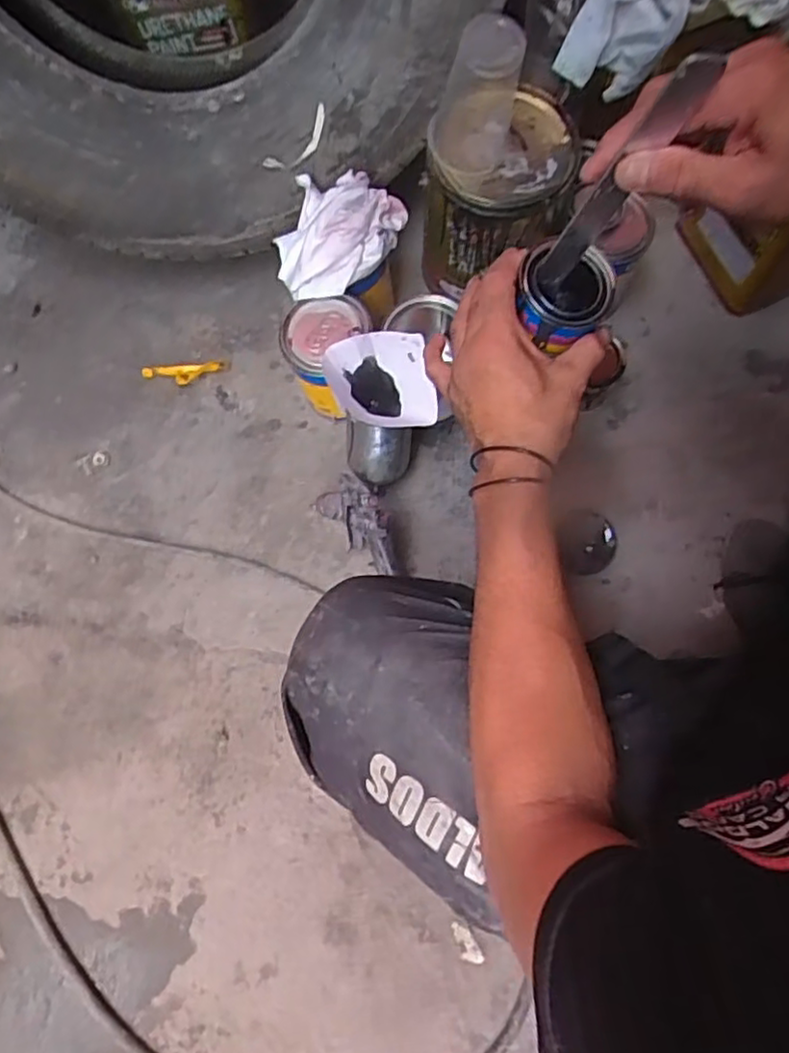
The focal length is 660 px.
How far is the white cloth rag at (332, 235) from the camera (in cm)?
73.1
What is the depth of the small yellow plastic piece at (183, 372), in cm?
89.4
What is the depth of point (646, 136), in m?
0.40
